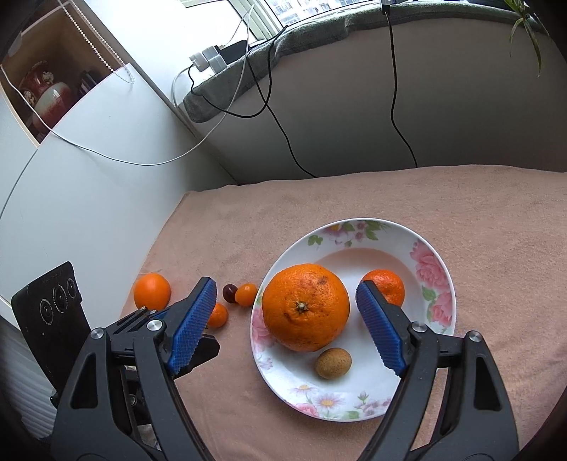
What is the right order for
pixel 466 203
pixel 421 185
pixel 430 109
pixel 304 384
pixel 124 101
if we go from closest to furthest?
1. pixel 304 384
2. pixel 466 203
3. pixel 421 185
4. pixel 430 109
5. pixel 124 101

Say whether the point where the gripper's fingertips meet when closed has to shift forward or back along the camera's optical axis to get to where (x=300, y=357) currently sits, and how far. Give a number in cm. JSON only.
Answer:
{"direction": "forward", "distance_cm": 3.8}

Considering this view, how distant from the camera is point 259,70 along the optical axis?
0.314 metres

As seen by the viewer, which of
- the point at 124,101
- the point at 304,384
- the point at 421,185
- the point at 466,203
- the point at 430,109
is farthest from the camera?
the point at 124,101

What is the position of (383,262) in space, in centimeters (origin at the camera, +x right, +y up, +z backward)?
(8.8, -3.5, -18.0)

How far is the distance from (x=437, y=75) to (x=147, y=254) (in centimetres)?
66.5

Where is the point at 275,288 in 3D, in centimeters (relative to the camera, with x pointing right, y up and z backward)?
(-0.7, -5.1, -16.6)

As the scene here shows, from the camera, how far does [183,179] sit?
1.696ft

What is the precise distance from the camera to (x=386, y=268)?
0.177 metres

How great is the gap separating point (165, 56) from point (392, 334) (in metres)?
0.707

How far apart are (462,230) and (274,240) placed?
22.2 cm

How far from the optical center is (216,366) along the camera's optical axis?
207 millimetres

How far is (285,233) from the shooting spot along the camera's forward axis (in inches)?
11.00

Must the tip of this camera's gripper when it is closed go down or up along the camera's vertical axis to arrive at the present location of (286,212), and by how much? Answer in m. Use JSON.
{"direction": "up", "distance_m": 0.052}

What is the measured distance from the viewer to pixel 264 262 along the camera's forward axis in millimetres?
267

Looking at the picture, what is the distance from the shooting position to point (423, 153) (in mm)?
329

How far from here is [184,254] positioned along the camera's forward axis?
0.375 meters

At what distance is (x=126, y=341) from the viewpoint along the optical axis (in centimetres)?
6.1

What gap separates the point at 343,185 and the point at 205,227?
25.3 centimetres

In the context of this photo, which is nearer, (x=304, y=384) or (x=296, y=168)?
(x=304, y=384)

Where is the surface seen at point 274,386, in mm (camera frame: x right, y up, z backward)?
(-8, -134, -143)

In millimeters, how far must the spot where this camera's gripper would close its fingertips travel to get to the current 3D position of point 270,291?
43

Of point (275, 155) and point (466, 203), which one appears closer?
point (466, 203)

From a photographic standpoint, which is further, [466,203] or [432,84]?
[432,84]

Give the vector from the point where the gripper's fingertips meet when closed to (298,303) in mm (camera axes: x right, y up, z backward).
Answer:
(9, -20, -19)

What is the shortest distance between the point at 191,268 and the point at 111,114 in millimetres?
400

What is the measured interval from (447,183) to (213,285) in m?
0.253
